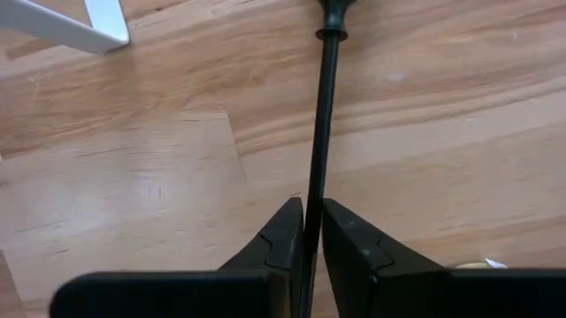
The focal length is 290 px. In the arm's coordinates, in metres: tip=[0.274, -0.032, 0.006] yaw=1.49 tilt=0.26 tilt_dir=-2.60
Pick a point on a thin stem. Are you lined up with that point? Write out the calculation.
Thin stem: at (316, 172)
Where the gripper would land: (319, 194)
Offset right in the picture ≈ 0.000 m
Offset up in the picture ≈ 0.014 m
Picture right, in the arm's axes = (cos(yaw), sin(yaw)) = (cos(1.49), sin(1.49)) = (0.081, 0.997)
Picture up, in the arm's axes = (-sin(yaw), cos(yaw)) = (-0.997, 0.081)
Move = offset right × picture right + offset up × picture up = 0.000 × (0.081, 0.997) + 0.014 × (-0.997, 0.081) = (-0.014, 0.001) m
New position = tip + move = (0.274, -0.032) + (-0.014, 0.001) = (0.260, -0.031) m
Length of the move = √((-0.014)² + 0.001²) = 0.014 m
Lined up (within 0.02 m)? 0.014 < 0.02, so yes
